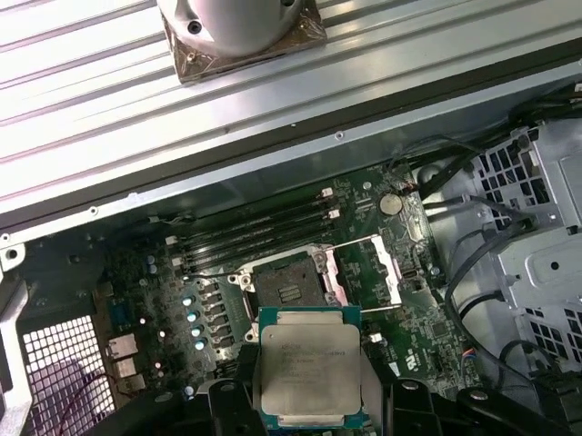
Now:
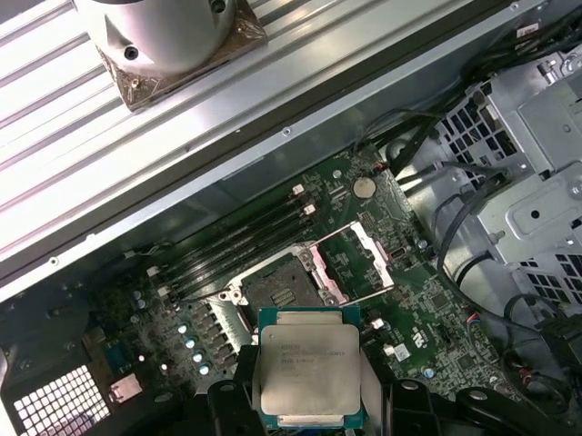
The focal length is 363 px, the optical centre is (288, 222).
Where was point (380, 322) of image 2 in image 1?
[378, 337]
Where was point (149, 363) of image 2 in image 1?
[148, 328]
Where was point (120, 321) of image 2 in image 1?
[129, 281]
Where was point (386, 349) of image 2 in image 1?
hidden
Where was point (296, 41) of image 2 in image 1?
[352, 49]
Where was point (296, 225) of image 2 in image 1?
[317, 226]
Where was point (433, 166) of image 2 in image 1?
[461, 198]
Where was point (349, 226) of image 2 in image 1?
[370, 238]
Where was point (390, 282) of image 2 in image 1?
[398, 301]
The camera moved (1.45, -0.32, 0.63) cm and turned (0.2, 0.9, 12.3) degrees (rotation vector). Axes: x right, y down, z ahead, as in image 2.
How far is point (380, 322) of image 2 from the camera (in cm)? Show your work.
Same point in image 1: (378, 337)
Lens distortion: small
Without the rotation = (378, 337) rotated by (-0.2, -0.9, -12.3) degrees = (395, 317)
Shift in x = 395 - 380 = 15 px
Pixels from centre = 395 - 288 = 107 px
Depth = (focal length * move right - pixels from centre * move ahead) / shift = (363 * 1.45 - 107 * 0.63) / 15 = (526.35 - 67.41) / 15 = 458.94 / 15 = 30.6 cm
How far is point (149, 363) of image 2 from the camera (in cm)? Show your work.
Same point in image 1: (148, 328)
Lens distortion: small
Without the rotation = (148, 328) rotated by (-0.2, -0.9, -12.3) degrees = (167, 358)
Shift in x = 167 - 149 = 18 px
Pixels from centre = 167 - 288 = -121 px
Depth = (focal length * move right - pixels from centre * move ahead) / shift = (363 * 1.45 - (-121) * 0.63) / 18 = (526.35 - (-76.23)) / 18 = 602.58 / 18 = 33.5 cm
